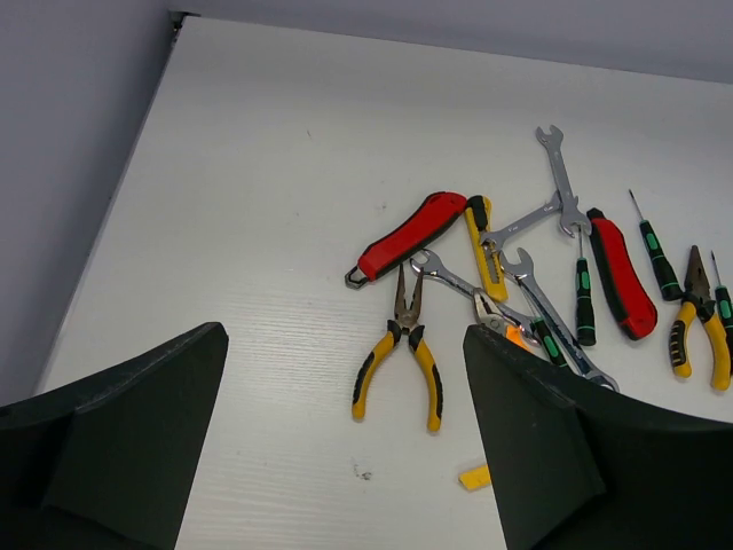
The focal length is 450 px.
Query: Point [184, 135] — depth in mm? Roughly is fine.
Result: Roughly 519 mm
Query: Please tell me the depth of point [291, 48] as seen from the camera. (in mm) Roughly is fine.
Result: Roughly 594 mm
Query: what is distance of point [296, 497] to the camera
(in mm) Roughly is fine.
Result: Roughly 364 mm
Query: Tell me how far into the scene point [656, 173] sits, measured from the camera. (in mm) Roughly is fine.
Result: Roughly 544 mm
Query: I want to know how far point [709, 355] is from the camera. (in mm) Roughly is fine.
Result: Roughly 444 mm
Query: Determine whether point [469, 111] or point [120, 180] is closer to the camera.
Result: Point [120, 180]
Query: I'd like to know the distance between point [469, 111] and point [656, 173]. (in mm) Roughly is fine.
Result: Roughly 242 mm
